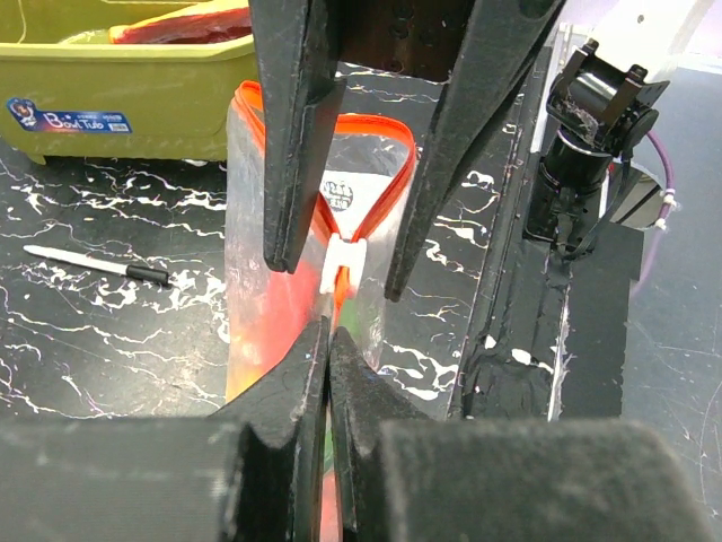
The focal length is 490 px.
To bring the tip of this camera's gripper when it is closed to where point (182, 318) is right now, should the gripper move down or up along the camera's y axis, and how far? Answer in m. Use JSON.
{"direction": "down", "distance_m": 0.024}

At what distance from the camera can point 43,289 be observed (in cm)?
45.8

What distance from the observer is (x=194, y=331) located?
0.438 meters

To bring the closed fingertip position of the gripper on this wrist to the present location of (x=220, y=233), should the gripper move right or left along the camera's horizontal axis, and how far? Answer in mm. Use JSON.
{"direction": "left", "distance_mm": 135}

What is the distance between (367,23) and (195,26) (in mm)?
530

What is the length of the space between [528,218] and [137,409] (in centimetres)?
41.5

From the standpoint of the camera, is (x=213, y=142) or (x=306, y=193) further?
(x=213, y=142)

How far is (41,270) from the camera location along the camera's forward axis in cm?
46.9

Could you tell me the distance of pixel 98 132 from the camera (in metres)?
0.486

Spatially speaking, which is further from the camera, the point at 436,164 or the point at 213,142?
the point at 213,142

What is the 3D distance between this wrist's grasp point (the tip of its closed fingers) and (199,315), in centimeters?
33.0

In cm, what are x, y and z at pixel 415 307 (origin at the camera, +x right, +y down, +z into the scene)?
(5.0, 3.4, 45.6)

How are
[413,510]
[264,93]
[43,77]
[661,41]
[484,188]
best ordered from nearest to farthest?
1. [413,510]
2. [264,93]
3. [661,41]
4. [43,77]
5. [484,188]

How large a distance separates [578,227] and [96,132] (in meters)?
0.501

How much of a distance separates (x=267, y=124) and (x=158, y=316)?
37.4 centimetres

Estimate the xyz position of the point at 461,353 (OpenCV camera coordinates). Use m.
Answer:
(0.088, 0.073, 0.433)

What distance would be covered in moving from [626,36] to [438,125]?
0.382 meters

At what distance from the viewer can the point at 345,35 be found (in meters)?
0.155

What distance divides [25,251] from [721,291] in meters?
0.688

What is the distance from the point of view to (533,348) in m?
0.439

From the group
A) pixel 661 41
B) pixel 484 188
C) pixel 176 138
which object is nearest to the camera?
pixel 661 41

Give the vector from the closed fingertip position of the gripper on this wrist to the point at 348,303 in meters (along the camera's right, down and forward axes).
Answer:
(0.007, -0.011, -0.013)

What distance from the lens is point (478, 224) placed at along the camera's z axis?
51.2 centimetres

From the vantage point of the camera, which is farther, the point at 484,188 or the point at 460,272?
the point at 484,188

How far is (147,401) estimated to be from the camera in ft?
1.317

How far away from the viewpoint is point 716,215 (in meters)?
0.524

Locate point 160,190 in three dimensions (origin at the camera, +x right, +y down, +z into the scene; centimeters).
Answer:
(-22.2, -8.9, 52.8)
